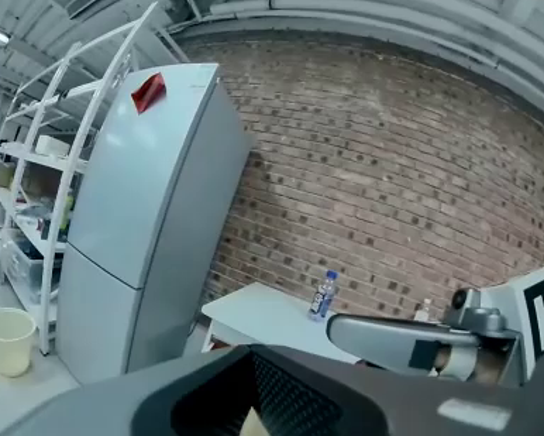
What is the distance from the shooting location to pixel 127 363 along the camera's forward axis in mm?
590

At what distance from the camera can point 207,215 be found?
94.3 centimetres

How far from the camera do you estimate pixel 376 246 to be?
1.04 m

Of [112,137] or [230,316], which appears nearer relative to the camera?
[230,316]

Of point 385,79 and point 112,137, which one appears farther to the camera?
point 385,79

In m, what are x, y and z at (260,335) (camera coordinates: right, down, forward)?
(-0.026, 0.311, 0.514)

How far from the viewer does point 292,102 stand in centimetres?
125.5

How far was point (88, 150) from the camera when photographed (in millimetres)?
1272

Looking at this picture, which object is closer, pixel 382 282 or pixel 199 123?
pixel 199 123

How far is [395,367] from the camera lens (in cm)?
10.9

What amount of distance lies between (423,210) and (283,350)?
1220mm

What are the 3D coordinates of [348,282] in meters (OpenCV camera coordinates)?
(0.395, 0.321, 1.033)

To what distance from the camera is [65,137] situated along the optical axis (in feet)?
5.20

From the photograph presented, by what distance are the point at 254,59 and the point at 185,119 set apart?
1.09 m

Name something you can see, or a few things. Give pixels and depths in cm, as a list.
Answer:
- desk (274, 318): 67.4 cm

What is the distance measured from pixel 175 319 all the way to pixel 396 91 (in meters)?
1.79

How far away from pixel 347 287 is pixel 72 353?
4.578 ft

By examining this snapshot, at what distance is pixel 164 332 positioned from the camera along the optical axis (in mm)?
812
